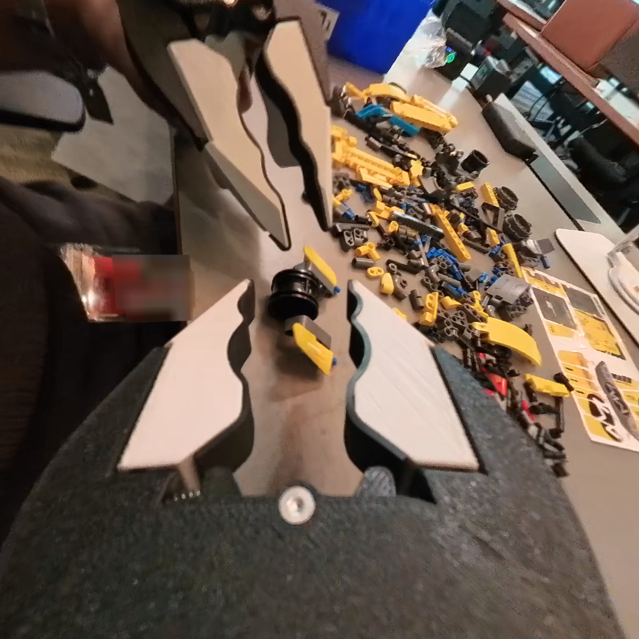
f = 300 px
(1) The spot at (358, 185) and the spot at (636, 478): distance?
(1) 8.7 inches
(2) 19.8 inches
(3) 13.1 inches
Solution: (3) 13.1 inches
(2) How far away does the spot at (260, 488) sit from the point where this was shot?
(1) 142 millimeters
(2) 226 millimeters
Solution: (1) 142 millimeters
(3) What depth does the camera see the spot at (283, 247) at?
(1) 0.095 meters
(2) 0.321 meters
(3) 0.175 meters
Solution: (3) 0.175 meters
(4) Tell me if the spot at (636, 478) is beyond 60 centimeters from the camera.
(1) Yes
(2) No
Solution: (2) No
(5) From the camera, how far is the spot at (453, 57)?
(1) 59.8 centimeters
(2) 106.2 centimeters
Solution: (1) 59.8 centimeters
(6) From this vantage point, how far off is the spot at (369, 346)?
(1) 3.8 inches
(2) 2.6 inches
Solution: (1) 3.8 inches
